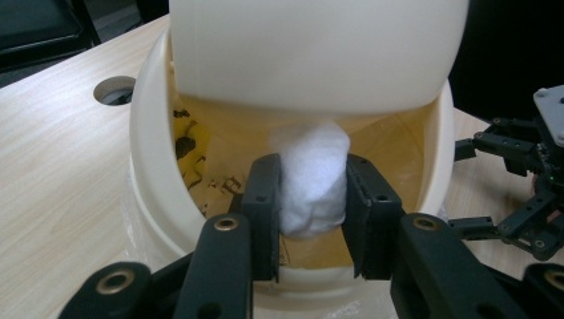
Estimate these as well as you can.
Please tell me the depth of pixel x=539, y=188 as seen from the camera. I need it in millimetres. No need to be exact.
It's about 230 millimeters away.

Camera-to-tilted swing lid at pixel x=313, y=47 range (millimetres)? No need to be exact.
83 millimeters or so.

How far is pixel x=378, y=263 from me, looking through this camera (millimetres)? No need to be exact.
Estimated at 78 millimeters.

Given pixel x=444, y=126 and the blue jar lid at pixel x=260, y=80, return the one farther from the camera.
I can't spot any blue jar lid.

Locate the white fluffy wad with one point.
x=311, y=182

